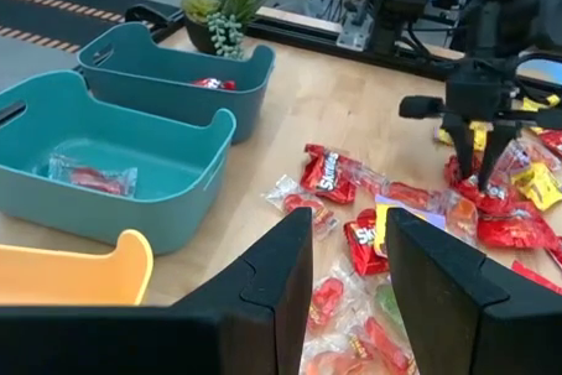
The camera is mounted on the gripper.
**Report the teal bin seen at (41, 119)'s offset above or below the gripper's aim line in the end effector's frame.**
Move 43 millimeters down.

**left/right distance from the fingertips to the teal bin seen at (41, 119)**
It comes to 281 millimeters left.

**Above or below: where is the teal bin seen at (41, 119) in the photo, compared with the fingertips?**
In the photo, the teal bin seen at (41, 119) is above the fingertips.

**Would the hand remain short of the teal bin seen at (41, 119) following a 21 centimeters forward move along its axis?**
yep

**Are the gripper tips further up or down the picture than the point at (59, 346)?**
In the picture, the gripper tips appear further up.

